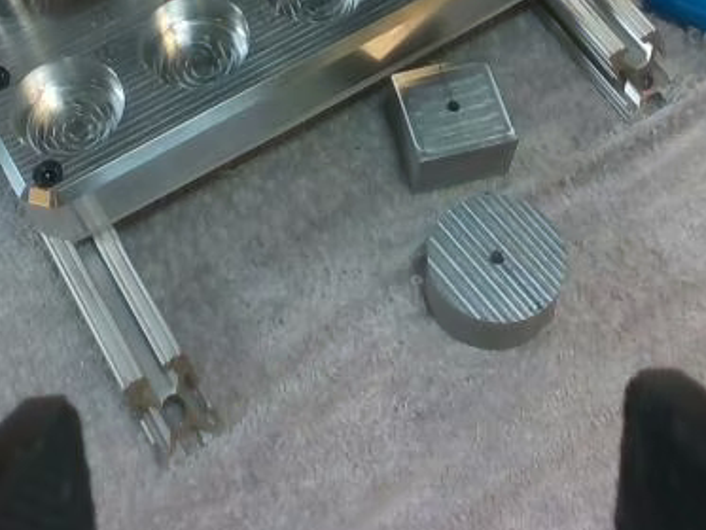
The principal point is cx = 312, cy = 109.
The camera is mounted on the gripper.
camera frame is x right, y down, z forward. where is the ribbed disc, in centimetres? Answer: (6.6, 5.1, 40.9)
